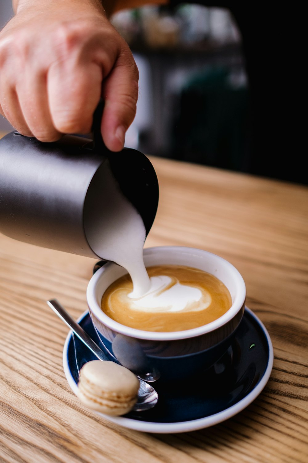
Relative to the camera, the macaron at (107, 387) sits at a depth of 0.348 m.
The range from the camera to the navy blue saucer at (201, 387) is 0.389 m.
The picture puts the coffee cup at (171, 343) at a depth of 0.364 m.
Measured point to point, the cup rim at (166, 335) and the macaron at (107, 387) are 0.050 m apart.
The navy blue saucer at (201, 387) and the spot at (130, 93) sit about 0.208 m from each other.
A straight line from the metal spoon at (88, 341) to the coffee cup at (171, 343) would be 0.078 m long.
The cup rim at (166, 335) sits 0.363 m from the camera.
